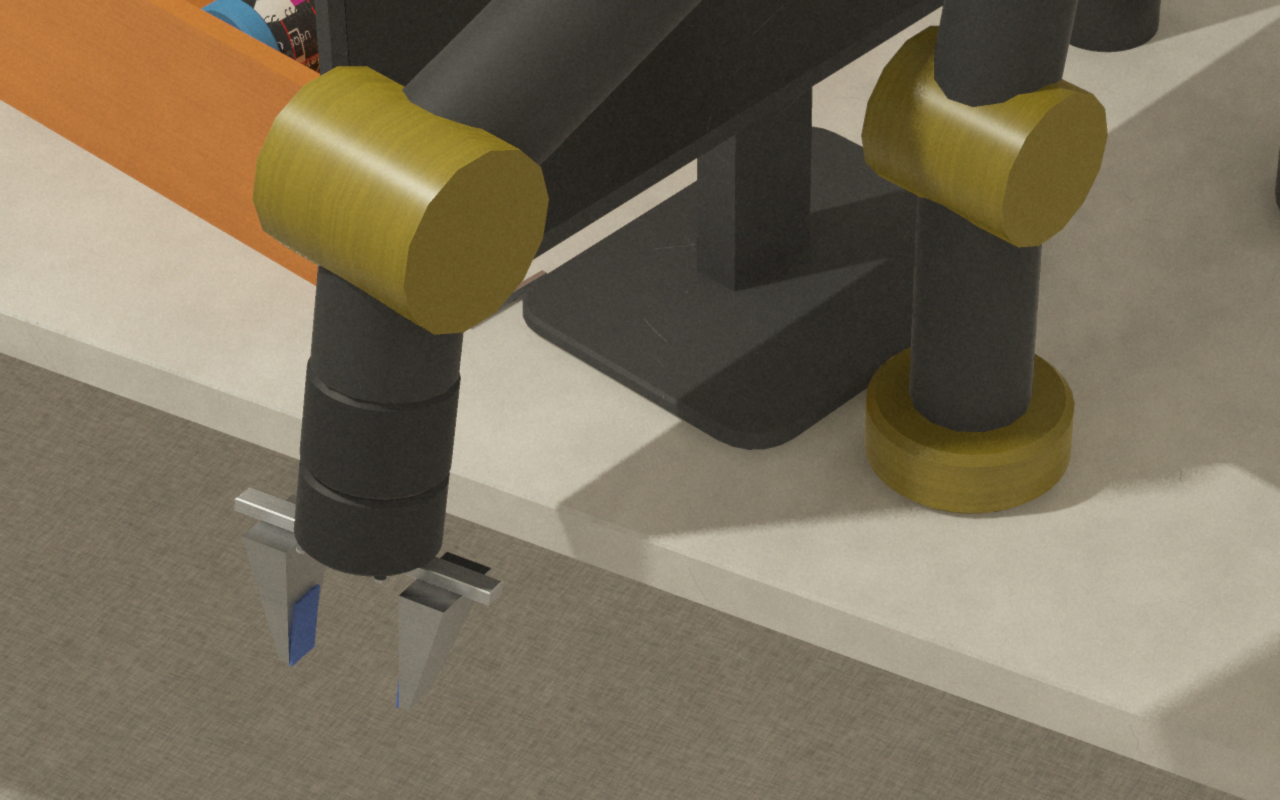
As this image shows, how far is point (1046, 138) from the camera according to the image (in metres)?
1.645

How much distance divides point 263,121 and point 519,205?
0.501 m

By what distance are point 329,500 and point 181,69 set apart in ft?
1.680

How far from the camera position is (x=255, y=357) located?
185.9 centimetres

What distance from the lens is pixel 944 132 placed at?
5.425 feet

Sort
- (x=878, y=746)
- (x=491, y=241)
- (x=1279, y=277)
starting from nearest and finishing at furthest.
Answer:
(x=491, y=241), (x=1279, y=277), (x=878, y=746)

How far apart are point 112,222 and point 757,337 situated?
343 millimetres

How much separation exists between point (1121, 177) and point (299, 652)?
2.076 ft

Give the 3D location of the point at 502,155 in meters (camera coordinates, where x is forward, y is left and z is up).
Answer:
(1.368, 0.049, 0.087)

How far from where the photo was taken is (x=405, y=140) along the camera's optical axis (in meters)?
1.367

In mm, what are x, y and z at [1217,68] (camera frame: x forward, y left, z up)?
(2044, -307, 176)

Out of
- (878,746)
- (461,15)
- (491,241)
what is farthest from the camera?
(878,746)

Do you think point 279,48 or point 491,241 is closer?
point 491,241

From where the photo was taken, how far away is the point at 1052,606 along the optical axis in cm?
171.2

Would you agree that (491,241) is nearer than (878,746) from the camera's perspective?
Yes

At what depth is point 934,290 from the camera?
171.3 centimetres

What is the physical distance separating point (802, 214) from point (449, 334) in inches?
20.12

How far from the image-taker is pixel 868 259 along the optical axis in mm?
1898

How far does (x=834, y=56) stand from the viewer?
72.31 inches

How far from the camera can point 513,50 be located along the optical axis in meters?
1.395

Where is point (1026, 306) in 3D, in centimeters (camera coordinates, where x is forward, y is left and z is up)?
(172.0, -17.3, 4.2)

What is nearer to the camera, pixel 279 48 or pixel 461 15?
pixel 461 15

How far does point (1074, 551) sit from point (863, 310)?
0.190 meters
